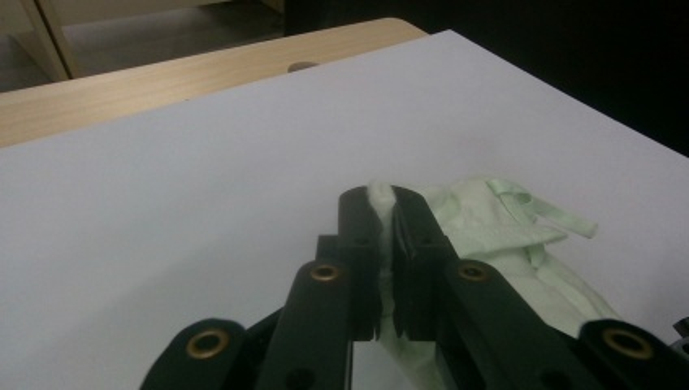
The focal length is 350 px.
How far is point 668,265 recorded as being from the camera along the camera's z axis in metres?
0.272

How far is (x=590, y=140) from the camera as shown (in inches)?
14.88

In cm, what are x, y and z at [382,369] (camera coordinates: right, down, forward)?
(1.9, 8.7, 17.5)

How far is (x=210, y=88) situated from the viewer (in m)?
0.353

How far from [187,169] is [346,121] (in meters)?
0.143

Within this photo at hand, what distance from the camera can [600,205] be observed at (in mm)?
306

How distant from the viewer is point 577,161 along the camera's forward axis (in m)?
0.346

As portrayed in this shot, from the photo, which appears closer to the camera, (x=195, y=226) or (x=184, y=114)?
(x=195, y=226)

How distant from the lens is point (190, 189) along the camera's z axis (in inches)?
9.34

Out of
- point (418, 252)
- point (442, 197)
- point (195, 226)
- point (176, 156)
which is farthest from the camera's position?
point (176, 156)

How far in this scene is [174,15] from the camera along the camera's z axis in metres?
1.774

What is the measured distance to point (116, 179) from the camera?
0.759 feet

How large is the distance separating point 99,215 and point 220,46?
1.679m

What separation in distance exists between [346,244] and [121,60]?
68.56 inches

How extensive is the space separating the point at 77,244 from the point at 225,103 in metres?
0.161

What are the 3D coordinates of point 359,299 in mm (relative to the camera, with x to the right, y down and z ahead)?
(3, 24, 79)

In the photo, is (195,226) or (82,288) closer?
(82,288)

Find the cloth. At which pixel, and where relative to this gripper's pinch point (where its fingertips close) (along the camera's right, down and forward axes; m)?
(379, 197), offset (0.000, -0.007, -0.017)
